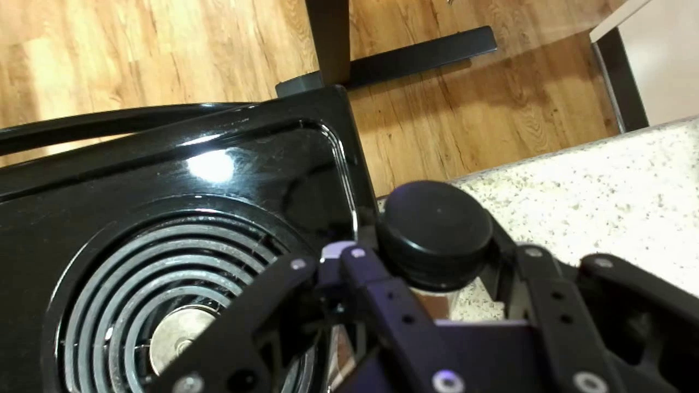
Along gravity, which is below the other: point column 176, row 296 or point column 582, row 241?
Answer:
Point column 582, row 241 is lower.
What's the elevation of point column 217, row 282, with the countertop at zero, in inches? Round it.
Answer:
Its height is 3 inches.
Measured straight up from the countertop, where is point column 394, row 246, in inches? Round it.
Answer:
It's 9 inches up.
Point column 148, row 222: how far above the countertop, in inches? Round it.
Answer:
It's 3 inches up.
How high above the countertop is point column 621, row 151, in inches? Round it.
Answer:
Its height is 0 inches.
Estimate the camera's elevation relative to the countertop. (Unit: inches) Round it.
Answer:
It's 15 inches up.
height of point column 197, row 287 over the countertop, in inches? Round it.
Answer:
It's 3 inches up.
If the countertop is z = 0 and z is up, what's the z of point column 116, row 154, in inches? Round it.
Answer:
Its height is 3 inches.
